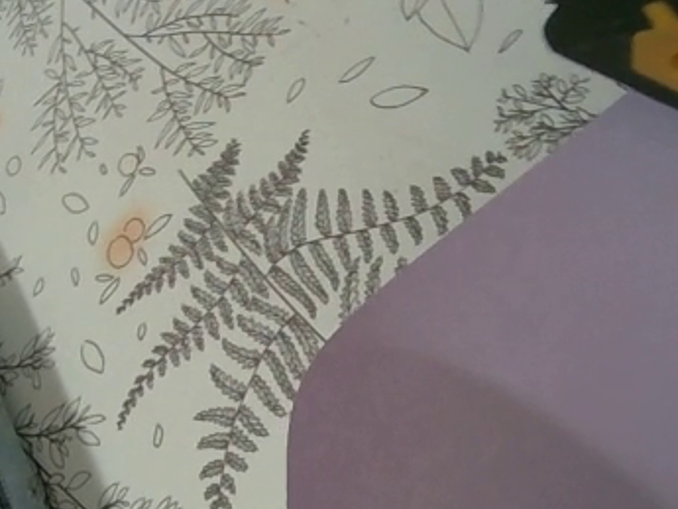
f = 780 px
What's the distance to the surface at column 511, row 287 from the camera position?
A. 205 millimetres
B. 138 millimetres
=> B
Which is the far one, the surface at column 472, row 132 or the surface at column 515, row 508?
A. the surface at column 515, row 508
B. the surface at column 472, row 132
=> B
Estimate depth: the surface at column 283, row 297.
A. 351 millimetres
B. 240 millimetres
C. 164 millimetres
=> C
